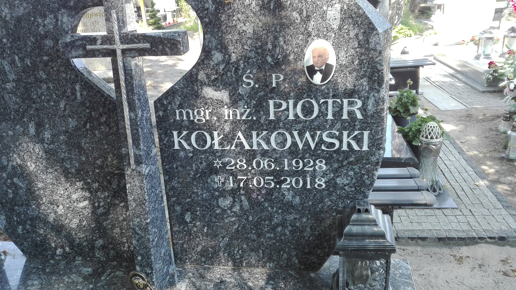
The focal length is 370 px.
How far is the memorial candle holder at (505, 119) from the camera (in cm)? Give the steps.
Edges: (508, 110), (501, 132)
True span ≈ 20.0 cm
Span in pixels = √((508 - 501)² + (132 - 110)²) = 23 px
Depth = focal length · true span / span in pixels = 370 · 20.0 / 23 = 321.7 cm
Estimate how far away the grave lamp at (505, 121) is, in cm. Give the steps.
Edges: (508, 110), (501, 132)
True span ≈ 20.2 cm
Span in pixels = √((508 - 501)² + (132 - 110)²) = 23 px
Depth = focal length · true span / span in pixels = 370 · 20.2 / 23 = 325.0 cm
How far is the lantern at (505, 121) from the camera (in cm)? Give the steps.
Edges: (509, 110), (501, 132)
True span ≈ 20.0 cm
Span in pixels = √((509 - 501)² + (132 - 110)²) = 23 px
Depth = focal length · true span / span in pixels = 370 · 20.0 / 23 = 321.7 cm
